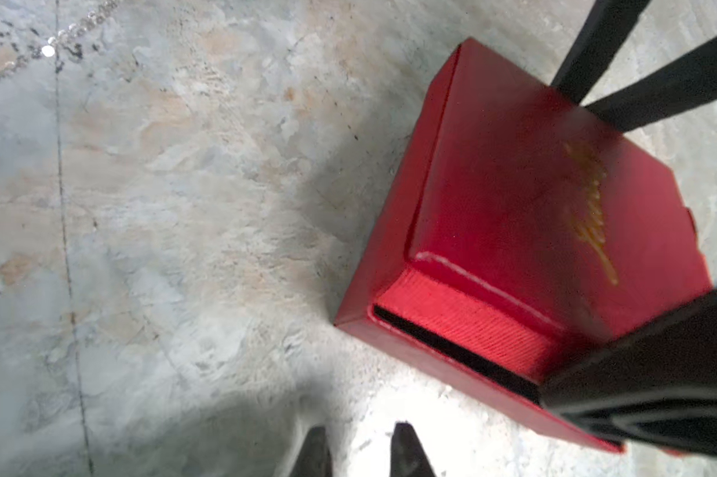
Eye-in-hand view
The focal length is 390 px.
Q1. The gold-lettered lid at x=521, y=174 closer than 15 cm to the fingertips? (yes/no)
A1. Yes

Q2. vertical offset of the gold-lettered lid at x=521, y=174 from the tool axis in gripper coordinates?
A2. 5.0 cm up

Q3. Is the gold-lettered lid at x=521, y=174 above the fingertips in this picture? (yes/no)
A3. Yes

